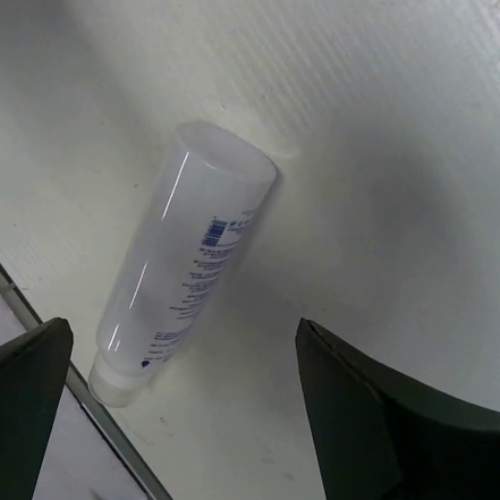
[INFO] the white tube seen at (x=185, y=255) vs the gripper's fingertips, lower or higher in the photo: higher
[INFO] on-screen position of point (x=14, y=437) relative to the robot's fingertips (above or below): below
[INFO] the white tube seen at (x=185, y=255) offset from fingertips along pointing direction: 1.8 inches
